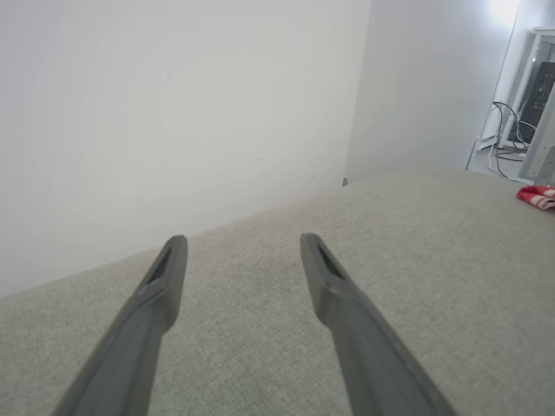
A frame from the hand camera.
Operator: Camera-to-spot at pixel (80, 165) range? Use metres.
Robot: 0.326 m.
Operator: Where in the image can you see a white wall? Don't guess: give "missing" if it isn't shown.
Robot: (108, 115)
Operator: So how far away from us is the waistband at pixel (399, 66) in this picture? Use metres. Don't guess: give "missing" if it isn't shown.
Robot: missing
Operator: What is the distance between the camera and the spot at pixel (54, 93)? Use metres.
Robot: 0.278 m.
